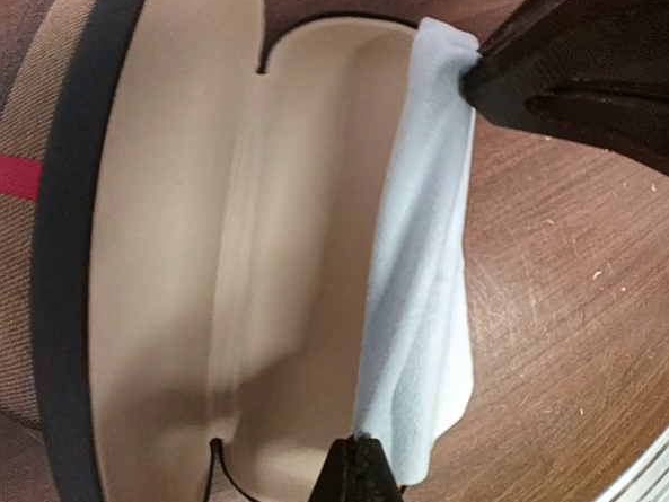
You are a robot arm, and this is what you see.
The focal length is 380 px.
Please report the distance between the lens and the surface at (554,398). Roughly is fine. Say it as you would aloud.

One hundred forty millimetres.

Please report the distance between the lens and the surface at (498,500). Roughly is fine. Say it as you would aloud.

One hundred thirty-seven millimetres.

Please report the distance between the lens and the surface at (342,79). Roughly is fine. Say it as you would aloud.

One hundred twenty-two millimetres.

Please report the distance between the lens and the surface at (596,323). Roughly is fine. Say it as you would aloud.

One hundred forty-four millimetres.

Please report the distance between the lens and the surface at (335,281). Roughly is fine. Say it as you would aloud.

One hundred nineteen millimetres.

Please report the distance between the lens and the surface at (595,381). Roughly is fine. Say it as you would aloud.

One hundred forty-five millimetres.

